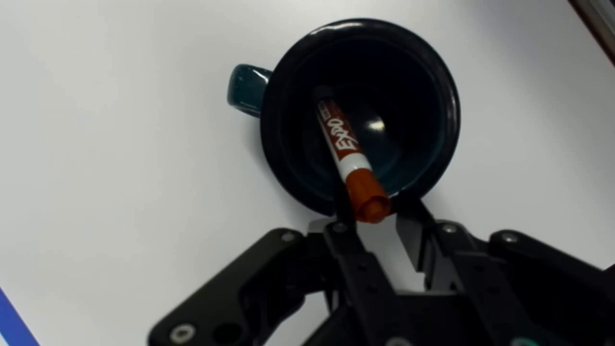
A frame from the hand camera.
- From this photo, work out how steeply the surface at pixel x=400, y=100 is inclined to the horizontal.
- 84°.
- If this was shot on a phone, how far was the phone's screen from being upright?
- 85°.
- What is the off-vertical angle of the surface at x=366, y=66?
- 7°.
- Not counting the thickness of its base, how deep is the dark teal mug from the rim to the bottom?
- 78 mm.
